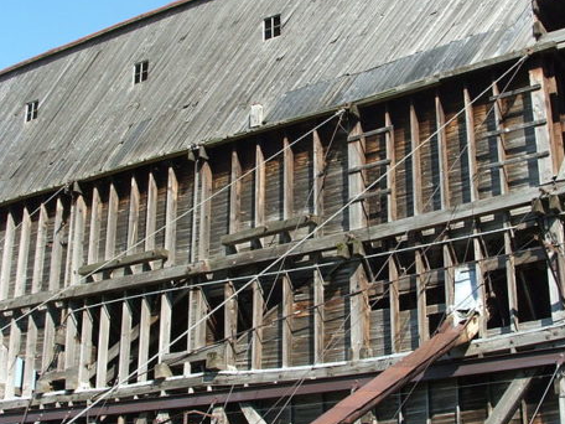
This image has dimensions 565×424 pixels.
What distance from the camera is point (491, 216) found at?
1990 cm

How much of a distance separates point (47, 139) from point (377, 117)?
38.3ft

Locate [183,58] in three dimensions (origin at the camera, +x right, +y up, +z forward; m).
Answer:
(-2.69, 4.19, 27.32)

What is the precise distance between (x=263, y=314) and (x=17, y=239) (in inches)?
382

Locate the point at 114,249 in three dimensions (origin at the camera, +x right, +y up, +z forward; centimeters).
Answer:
(-439, -99, 2625)

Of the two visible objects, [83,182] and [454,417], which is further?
[83,182]

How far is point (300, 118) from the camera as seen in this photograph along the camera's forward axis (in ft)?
76.1

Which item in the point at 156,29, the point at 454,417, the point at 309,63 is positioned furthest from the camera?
the point at 156,29

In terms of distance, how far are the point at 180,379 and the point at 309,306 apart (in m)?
3.64

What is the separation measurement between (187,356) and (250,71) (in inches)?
291

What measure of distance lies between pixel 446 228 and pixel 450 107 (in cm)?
282

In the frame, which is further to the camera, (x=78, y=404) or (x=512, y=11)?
(x=78, y=404)

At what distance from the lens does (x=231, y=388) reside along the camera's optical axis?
72.9 feet

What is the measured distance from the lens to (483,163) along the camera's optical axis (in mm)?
20460

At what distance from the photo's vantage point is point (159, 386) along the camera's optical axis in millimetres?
23476

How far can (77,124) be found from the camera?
1142 inches

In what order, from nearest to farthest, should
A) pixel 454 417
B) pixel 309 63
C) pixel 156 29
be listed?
pixel 454 417
pixel 309 63
pixel 156 29

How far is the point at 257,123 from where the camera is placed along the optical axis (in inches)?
954

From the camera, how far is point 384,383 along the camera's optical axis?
17.5m

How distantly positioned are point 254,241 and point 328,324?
2.90m

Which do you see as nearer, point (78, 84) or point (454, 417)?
point (454, 417)

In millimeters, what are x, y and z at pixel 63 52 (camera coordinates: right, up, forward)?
(-6748, 4914, 30858)

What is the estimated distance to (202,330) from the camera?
23466 millimetres
